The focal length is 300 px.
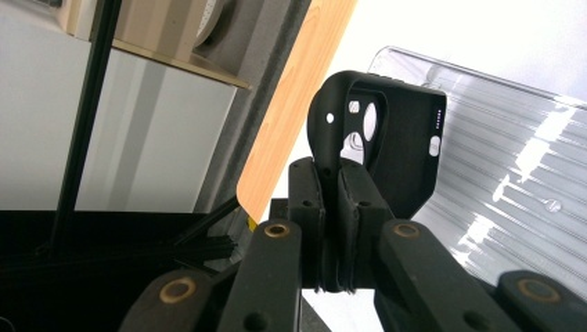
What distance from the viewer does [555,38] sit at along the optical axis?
0.657ft

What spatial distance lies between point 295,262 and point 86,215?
3.985 feet

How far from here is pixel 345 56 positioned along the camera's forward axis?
324 mm

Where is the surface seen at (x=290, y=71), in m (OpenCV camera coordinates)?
(-0.006, -0.128, 0.405)

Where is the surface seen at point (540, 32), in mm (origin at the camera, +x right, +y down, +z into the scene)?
(171, -92, 207)

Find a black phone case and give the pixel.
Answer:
(388, 147)

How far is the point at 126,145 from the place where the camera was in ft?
4.104

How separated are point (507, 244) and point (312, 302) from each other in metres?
0.199

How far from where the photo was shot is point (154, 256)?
1.180 metres

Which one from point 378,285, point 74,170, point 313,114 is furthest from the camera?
point 74,170

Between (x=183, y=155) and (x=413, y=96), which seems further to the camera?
(x=183, y=155)

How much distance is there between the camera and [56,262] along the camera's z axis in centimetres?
97.5

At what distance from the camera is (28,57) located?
3.055 ft

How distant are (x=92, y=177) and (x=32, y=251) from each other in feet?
1.133

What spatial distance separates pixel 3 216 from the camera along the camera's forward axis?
2.915 ft

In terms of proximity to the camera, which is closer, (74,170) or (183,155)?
(74,170)

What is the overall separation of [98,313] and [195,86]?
92.2cm

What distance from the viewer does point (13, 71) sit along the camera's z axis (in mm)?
926
